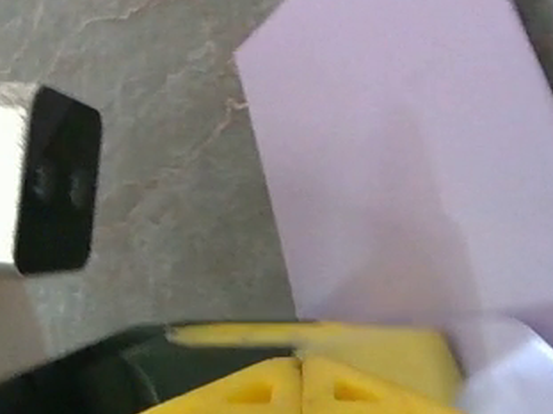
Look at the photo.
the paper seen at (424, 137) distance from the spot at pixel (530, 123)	3 centimeters
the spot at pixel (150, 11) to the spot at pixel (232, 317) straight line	14 centimeters
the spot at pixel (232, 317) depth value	24 centimeters
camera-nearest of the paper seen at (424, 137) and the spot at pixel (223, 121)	The paper seen at (424, 137)
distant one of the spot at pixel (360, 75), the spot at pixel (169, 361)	The spot at pixel (360, 75)
